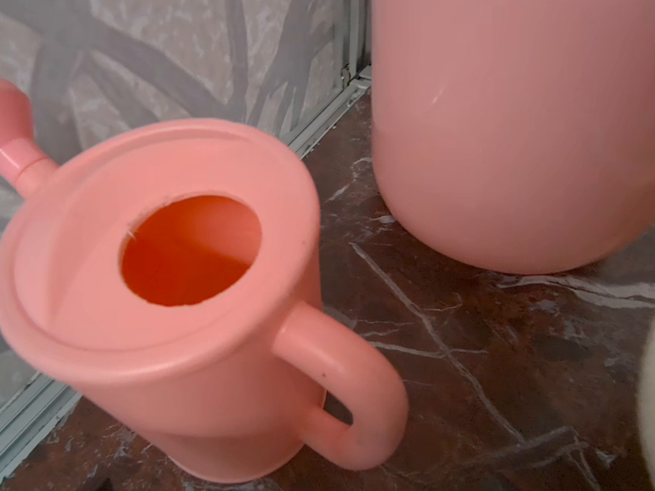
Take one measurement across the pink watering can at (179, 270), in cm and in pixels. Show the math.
True size ≈ 8.5 cm
Edge pixels: (11, 345), (318, 209)
Apparent size = √((318 − 11)² + (345 − 209)²) = 336 px
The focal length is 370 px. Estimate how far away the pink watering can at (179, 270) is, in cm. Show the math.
Distance from the camera = focal length × true size ÷ apparent size = 370 × 8.5 ÷ 336 = 9.4 cm
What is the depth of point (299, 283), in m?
0.100
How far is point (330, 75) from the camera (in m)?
0.431
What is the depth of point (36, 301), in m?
0.097
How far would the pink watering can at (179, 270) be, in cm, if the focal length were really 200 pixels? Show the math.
Distance from the camera = focal length × true size ÷ apparent size = 200 × 8.5 ÷ 336 = 5.1 cm
